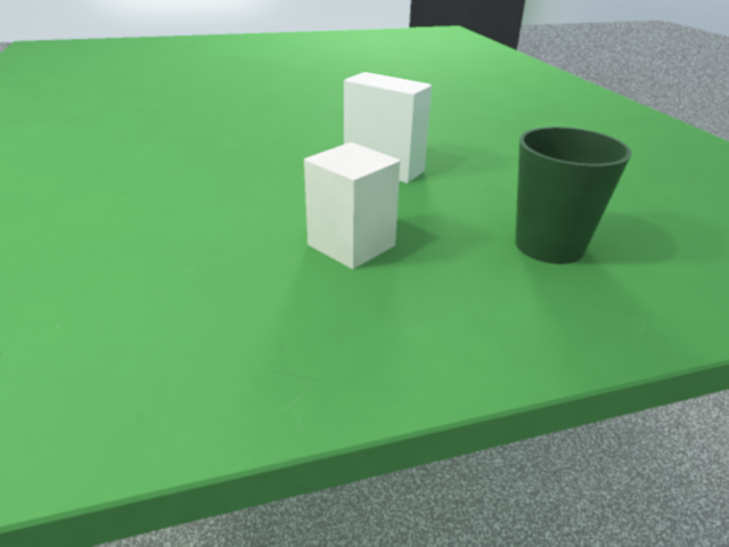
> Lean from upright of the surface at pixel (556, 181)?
8°
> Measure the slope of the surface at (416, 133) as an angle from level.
90°
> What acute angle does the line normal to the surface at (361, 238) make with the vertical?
90°
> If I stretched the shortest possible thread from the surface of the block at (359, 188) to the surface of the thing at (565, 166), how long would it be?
0.090 m
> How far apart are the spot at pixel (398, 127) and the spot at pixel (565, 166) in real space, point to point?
0.196 m
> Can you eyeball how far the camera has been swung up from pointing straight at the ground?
56°
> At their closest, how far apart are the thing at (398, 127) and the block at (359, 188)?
0.103 m
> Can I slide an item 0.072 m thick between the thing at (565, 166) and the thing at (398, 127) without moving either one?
yes
